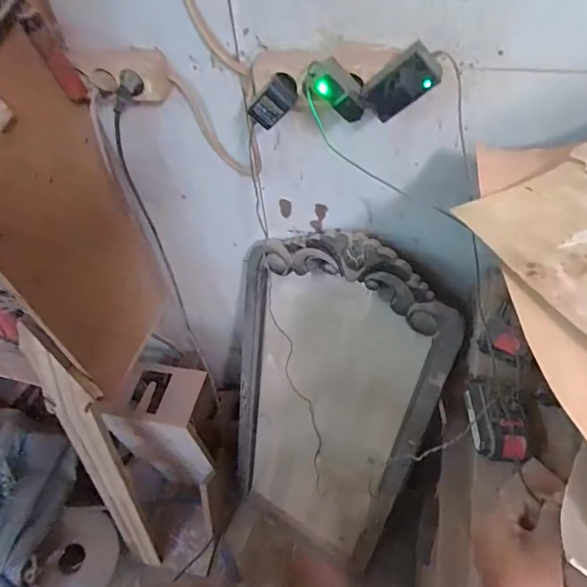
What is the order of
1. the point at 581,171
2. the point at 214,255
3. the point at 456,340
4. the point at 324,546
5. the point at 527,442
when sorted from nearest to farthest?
1. the point at 581,171
2. the point at 527,442
3. the point at 456,340
4. the point at 214,255
5. the point at 324,546

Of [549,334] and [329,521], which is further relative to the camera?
[329,521]

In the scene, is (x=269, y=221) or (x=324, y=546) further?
(x=324, y=546)

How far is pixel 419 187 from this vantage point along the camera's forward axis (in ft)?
2.25

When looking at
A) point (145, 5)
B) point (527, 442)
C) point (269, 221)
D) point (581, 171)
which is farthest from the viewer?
point (269, 221)

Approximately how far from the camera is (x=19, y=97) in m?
0.57

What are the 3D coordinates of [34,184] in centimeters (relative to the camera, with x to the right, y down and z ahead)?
(-39.7, -16.7, 66.9)

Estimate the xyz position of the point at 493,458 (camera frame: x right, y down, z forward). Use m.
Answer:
(0.247, 0.204, 0.541)

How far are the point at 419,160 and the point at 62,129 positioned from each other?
0.54 metres

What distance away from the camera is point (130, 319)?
987mm

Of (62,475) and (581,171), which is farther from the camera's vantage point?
(62,475)

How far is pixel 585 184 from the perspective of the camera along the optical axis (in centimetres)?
45.6

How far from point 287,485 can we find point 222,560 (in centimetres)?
27.8

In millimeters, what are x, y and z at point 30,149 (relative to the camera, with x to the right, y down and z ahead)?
(-374, -205, 622)

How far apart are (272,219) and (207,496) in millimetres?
866

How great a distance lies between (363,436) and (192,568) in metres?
0.64

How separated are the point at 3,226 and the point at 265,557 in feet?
3.69

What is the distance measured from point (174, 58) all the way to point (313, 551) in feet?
4.26

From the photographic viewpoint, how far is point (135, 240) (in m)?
0.94

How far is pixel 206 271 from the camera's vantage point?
105.8cm

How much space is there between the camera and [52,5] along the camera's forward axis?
594 mm

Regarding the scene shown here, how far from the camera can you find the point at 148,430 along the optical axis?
1124mm

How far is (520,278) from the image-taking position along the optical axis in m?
0.40
